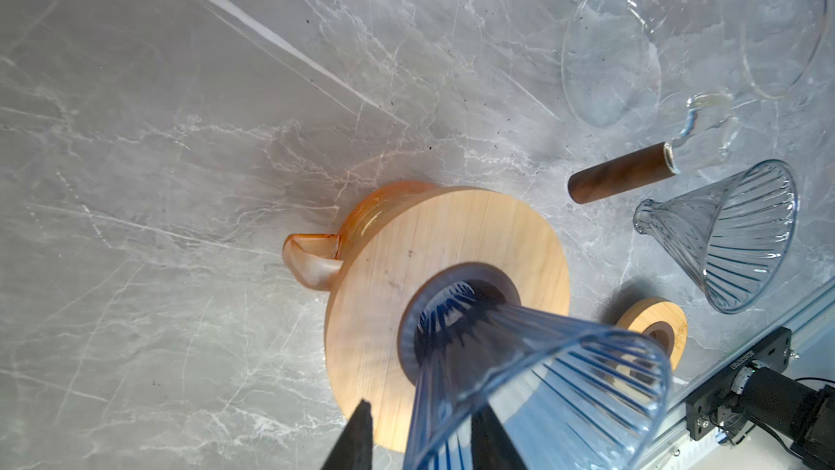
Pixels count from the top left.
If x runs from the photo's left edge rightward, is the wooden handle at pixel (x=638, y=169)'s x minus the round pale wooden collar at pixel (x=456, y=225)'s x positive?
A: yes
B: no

A: yes

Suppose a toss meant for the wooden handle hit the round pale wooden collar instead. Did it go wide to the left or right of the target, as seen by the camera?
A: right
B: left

B: left

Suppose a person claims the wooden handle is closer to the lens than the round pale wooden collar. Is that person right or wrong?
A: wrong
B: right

A: wrong

